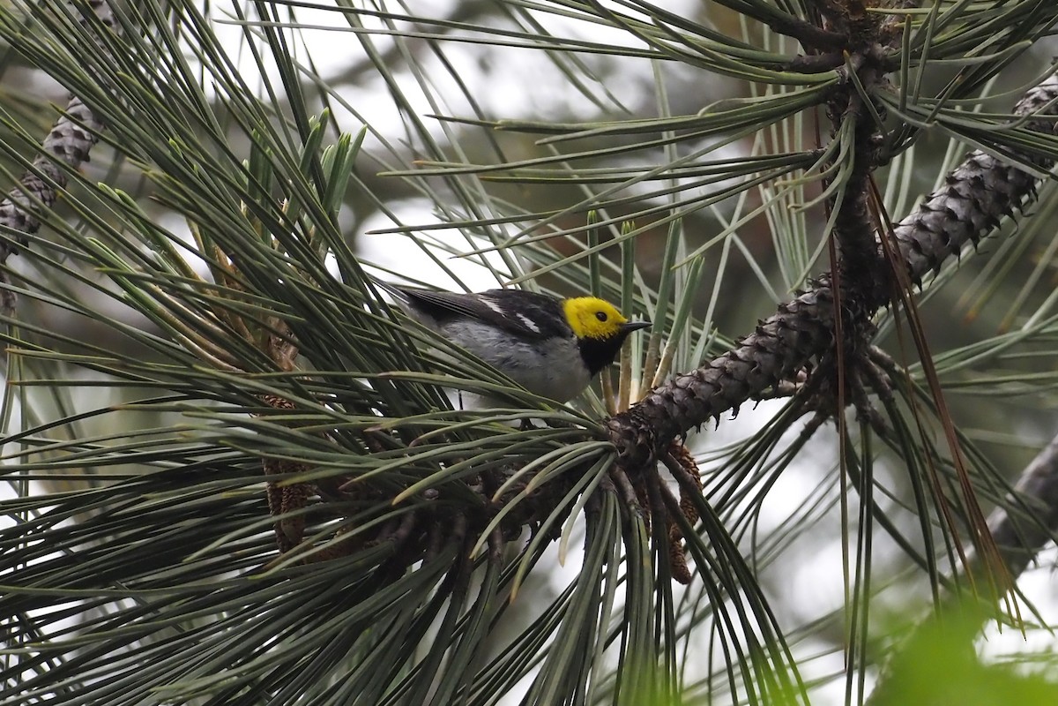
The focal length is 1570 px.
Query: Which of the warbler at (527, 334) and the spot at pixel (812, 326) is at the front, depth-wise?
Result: Going with the spot at pixel (812, 326).
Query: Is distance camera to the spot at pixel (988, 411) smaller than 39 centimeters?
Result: nope
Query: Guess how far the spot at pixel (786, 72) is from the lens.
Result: Looks like 45.0 centimeters.
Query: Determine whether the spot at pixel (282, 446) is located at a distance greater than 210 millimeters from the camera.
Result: yep
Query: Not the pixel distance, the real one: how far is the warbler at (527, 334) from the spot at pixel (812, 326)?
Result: They're about 23.0 centimeters apart.
